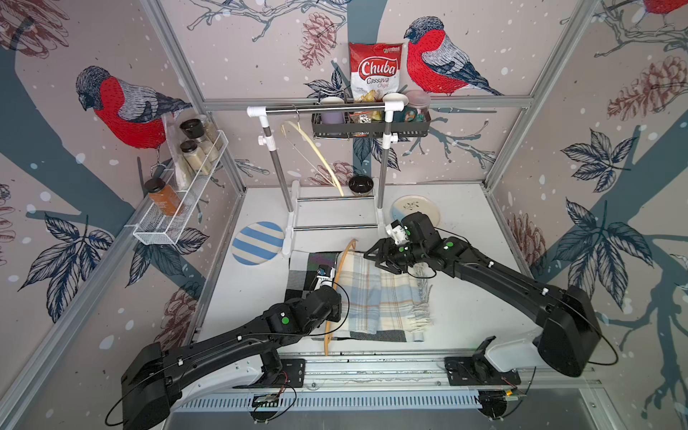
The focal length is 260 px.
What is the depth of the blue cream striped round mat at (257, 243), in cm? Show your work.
Edge pixels: (230, 243), (284, 243)
True span ≈ 21.4 cm
Apparent span = 284 - 230 = 54 px
Distance from the camera = focal length · true span / apparent span = 260 · 21.4 / 54 = 103.0 cm
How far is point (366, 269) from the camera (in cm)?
89.5
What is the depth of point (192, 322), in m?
0.893
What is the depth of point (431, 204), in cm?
116.1
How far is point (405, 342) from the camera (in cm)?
79.8
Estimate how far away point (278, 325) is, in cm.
55.4
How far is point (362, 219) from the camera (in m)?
1.098
